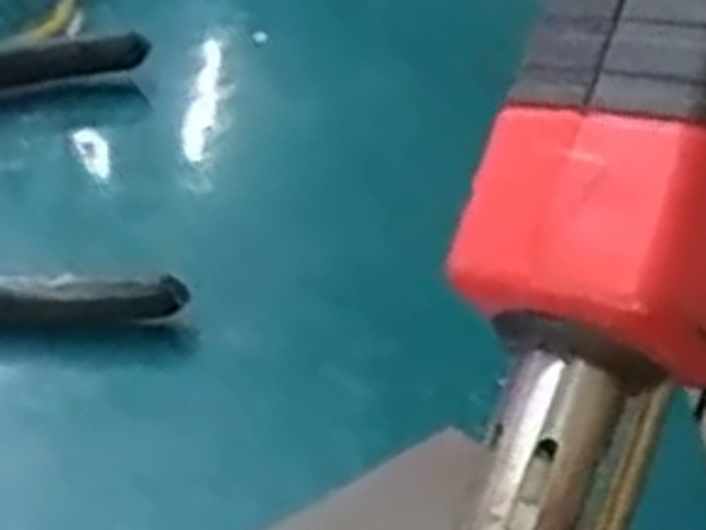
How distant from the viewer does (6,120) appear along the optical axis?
359 mm

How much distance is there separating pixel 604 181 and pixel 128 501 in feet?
0.476

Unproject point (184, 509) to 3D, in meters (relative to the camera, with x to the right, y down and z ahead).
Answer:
(-0.031, 0.045, 0.266)

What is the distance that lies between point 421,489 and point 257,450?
48mm

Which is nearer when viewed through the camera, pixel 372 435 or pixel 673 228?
pixel 673 228

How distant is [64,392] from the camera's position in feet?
0.936

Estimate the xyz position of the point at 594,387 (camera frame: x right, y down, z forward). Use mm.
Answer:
(26, 13, 152)

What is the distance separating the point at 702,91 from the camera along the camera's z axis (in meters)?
0.147

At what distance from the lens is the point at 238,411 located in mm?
285

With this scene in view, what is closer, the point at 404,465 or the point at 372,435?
the point at 404,465

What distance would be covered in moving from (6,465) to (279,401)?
0.180ft

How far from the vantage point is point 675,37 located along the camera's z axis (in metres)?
0.149

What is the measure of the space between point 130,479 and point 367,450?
1.81 inches

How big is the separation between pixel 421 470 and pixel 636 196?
0.109 m

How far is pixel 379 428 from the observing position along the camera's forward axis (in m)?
0.284

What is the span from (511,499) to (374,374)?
0.468 feet

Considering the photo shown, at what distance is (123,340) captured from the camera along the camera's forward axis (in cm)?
29.7

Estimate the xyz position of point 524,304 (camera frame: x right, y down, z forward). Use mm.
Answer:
(18, 4, 151)

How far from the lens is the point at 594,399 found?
152 mm

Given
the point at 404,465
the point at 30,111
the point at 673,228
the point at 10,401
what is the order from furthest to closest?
1. the point at 30,111
2. the point at 10,401
3. the point at 404,465
4. the point at 673,228

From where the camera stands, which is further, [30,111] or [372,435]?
[30,111]

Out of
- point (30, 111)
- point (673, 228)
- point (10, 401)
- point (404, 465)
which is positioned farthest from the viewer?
point (30, 111)

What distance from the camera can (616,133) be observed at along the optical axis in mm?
149
